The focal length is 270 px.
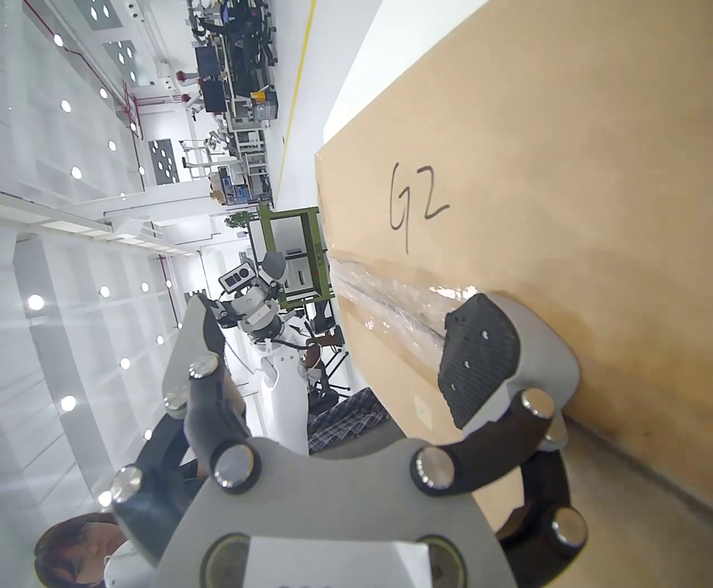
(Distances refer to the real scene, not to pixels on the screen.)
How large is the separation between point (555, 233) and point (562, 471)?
0.066 meters

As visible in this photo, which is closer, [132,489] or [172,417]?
[132,489]

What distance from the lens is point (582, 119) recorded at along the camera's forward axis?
0.056m

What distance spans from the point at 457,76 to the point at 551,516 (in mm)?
127

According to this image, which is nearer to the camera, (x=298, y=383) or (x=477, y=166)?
(x=477, y=166)

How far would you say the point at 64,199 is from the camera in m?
3.959

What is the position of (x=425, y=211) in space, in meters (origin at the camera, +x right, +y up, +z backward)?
(0.035, 0.033, -0.118)

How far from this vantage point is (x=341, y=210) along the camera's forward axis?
21.0cm

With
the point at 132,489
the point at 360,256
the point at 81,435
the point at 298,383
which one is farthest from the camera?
the point at 81,435

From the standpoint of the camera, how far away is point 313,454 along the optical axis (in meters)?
0.777

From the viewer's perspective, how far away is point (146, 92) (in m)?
5.196

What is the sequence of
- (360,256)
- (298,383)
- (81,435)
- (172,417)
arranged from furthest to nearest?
(81,435)
(298,383)
(360,256)
(172,417)

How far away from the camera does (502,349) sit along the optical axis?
2.97 inches

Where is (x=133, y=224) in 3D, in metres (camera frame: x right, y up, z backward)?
(-4.232, 1.214, -5.161)

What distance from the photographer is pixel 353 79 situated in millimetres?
460

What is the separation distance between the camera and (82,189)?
432.8cm

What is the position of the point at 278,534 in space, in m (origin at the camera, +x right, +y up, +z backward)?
(-0.012, -0.045, -0.045)

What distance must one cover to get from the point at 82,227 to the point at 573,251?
6.034 meters

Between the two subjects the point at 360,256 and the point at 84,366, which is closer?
the point at 360,256

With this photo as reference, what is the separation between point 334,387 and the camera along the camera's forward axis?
3.803m

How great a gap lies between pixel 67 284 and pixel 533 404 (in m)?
5.943

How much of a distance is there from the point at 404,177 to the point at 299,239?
6.299ft

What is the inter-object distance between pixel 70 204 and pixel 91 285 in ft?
4.549
